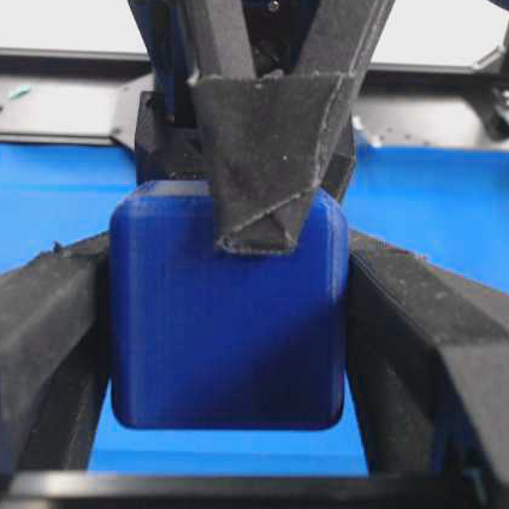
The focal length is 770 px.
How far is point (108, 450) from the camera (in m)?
0.473
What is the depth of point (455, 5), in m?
1.026
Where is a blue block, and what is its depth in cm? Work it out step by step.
Pixel: (228, 341)
Edge pixels: (112, 304), (345, 307)
Size in the image = sqrt((345 - 112)^2 + (307 - 304)^2) = 233 px
Actual size: about 4.2 cm
Distance from the camera = focal length * actual size / size in the image = 770 * 4.2 / 233 = 13.9 cm
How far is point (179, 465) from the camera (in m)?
0.468
